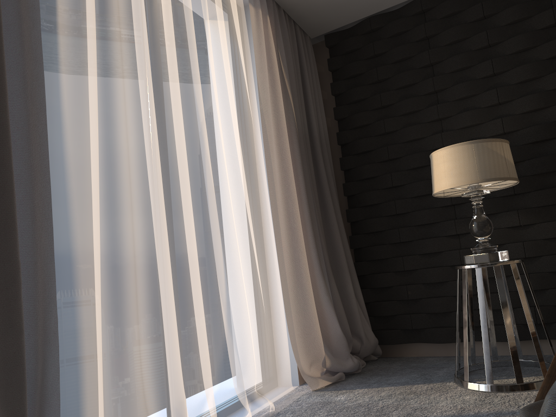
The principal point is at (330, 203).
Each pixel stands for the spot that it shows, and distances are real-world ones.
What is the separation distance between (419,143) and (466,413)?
73.6 inches

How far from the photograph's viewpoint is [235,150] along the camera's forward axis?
97.8 inches

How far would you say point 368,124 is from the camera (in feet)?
11.7

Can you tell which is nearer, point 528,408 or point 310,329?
point 528,408

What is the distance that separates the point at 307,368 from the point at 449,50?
7.49 ft

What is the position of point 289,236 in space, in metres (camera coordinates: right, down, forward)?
(-0.24, 0.20, 2.85)

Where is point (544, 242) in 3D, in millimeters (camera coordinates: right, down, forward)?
(1303, 238, 2903)

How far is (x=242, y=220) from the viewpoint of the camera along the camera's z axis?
2464 mm

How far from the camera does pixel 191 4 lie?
7.41 ft

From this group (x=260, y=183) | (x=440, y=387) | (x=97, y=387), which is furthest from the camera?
(x=260, y=183)

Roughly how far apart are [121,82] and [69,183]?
461 millimetres

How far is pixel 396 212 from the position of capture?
337 cm

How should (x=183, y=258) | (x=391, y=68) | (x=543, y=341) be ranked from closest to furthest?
(x=183, y=258), (x=543, y=341), (x=391, y=68)

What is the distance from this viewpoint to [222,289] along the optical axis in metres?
2.12

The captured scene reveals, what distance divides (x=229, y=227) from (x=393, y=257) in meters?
1.45

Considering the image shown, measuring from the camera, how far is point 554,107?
2914 millimetres

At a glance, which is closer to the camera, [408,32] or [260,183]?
[260,183]

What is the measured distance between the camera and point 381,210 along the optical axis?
3457mm

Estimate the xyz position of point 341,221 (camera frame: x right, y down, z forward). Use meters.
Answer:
(0.08, 0.13, 3.50)

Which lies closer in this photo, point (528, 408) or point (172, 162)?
point (528, 408)

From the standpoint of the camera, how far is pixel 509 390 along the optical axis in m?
2.24

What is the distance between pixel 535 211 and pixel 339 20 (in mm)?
1968

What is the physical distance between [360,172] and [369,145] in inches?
8.4
